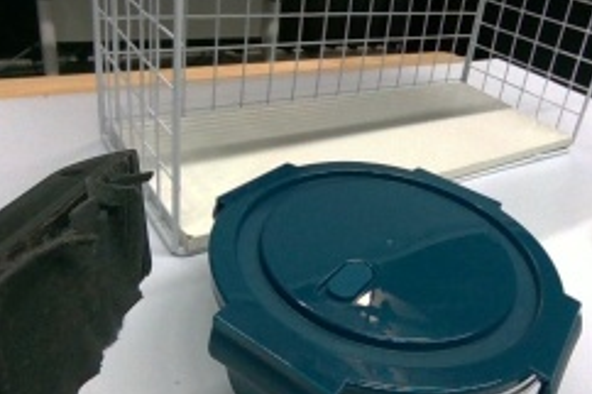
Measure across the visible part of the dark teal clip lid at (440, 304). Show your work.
Actual span ~ 14.0 cm
Opposite edges: (218, 304), (578, 304)
Span in the image = 578 - 218 = 360 px
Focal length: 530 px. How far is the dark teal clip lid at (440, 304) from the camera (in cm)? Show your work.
Depth = focal length * actual span / span in the image = 530 * 14.0 / 360 = 20.6 cm
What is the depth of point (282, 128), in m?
0.438
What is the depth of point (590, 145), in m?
0.548
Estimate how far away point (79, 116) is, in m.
0.429
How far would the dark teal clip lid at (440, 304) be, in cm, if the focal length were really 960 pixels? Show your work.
Depth = focal length * actual span / span in the image = 960 * 14.0 / 360 = 37.3 cm
